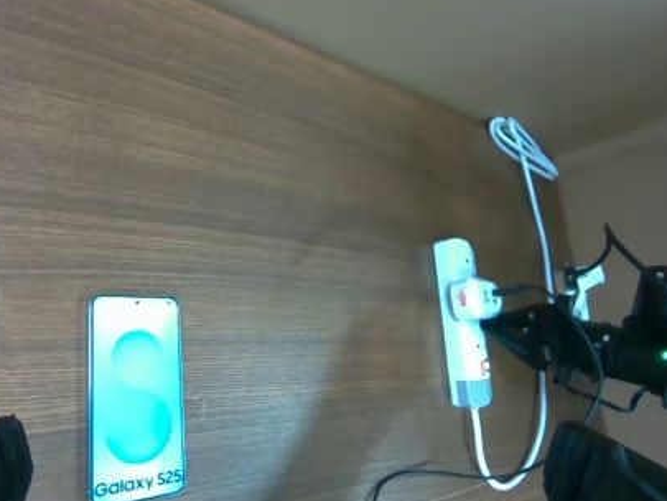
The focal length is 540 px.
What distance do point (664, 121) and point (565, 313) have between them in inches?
18.90

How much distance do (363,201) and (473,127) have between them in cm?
31.1

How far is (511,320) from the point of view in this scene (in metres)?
0.645

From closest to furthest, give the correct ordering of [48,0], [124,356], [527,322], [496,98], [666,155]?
[124,356], [48,0], [527,322], [496,98], [666,155]

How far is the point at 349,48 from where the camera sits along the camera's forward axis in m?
0.623

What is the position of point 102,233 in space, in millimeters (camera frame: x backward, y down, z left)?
(-391, -13, 174)

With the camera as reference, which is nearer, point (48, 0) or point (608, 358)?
point (48, 0)

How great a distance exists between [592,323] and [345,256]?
0.904ft

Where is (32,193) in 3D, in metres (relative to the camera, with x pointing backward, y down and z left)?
(-0.362, -0.040, 0.213)

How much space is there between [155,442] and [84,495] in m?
0.056

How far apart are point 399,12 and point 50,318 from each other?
0.456m

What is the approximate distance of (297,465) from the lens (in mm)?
465

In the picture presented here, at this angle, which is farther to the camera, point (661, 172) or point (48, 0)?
point (661, 172)

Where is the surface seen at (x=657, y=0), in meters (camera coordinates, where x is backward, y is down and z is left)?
(-0.611, -0.274, -0.355)

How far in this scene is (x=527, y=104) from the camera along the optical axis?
2.643ft

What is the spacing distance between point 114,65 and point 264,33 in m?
0.186

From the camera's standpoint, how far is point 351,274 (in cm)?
56.7

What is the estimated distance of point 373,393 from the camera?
21.68 inches

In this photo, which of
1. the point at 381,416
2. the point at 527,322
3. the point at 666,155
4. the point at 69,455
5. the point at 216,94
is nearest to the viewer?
the point at 69,455

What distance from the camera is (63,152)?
38.4 cm

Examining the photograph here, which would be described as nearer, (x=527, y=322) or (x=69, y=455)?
(x=69, y=455)

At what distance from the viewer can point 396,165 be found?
0.667 m

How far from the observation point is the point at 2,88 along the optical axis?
14.32 inches
